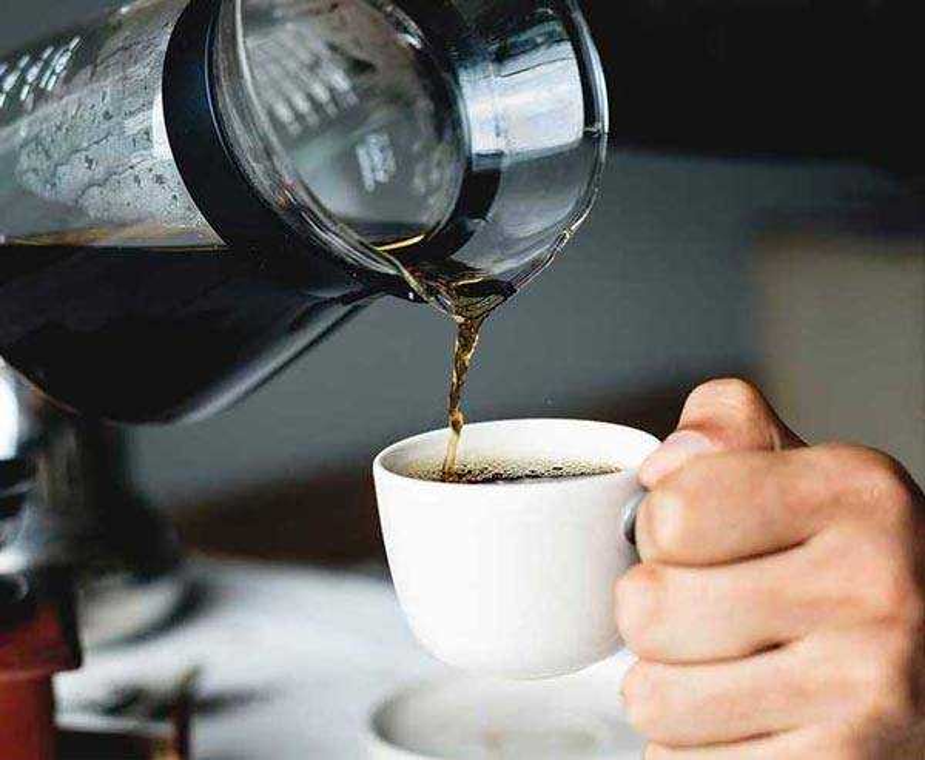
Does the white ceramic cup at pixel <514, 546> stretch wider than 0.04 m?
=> yes
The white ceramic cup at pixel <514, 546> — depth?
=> 0.559 m
